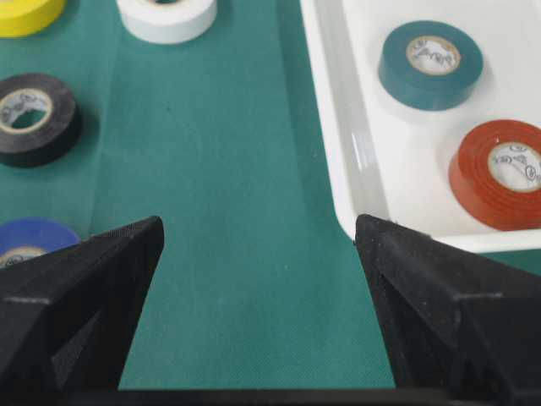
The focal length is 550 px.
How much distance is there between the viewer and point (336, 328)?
30.6 centimetres

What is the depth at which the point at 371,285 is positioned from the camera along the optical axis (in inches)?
5.63

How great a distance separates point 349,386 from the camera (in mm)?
290

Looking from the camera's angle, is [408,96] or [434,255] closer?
[434,255]

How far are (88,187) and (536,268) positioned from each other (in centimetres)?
28.0

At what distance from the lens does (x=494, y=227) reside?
1.097ft

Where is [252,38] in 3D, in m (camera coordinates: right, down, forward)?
(-0.011, -0.132, 0.417)

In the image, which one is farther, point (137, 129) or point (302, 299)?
point (137, 129)

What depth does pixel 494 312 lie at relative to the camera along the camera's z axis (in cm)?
8.3

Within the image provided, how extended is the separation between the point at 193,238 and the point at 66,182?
9.3 cm

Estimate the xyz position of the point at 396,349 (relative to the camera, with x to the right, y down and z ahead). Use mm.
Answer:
(30, 31, 125)

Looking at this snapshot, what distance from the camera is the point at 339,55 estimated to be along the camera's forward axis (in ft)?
1.338

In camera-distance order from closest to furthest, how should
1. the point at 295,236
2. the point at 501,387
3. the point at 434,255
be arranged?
the point at 501,387
the point at 434,255
the point at 295,236

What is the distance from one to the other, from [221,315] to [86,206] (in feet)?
0.366

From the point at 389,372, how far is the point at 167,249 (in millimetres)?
144

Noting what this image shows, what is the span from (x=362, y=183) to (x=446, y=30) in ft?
0.450

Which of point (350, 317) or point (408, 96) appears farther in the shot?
point (408, 96)

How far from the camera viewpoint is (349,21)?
1.398ft

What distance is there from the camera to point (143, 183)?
35.2 centimetres

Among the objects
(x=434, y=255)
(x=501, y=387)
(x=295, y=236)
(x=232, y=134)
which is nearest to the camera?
(x=501, y=387)

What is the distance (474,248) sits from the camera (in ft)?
0.953

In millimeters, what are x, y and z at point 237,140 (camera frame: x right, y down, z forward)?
(-19, -48, 369)

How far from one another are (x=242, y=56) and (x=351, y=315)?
21.0 cm
